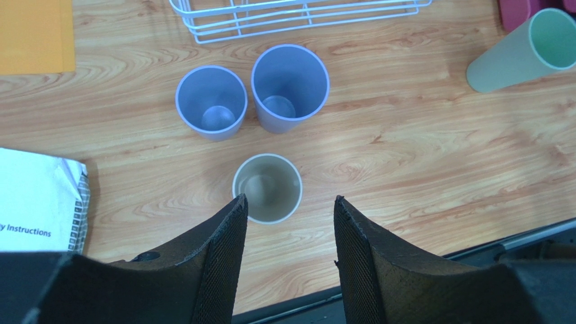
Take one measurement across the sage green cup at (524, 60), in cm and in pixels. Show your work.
Real size ≈ 7.9 cm
Endpoints: (515, 29), (530, 80)
Apparent size = sqrt((530 - 515)^2 + (80 - 29)^2) = 53 px
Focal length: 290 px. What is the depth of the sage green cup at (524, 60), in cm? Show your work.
Distance from the camera = focal length * real size / apparent size = 290 * 7.9 / 53 = 43.2 cm
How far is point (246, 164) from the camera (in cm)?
33.0
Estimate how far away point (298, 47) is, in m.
0.326
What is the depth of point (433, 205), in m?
0.475
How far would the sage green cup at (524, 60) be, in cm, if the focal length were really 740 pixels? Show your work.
Distance from the camera = focal length * real size / apparent size = 740 * 7.9 / 53 = 110.3 cm
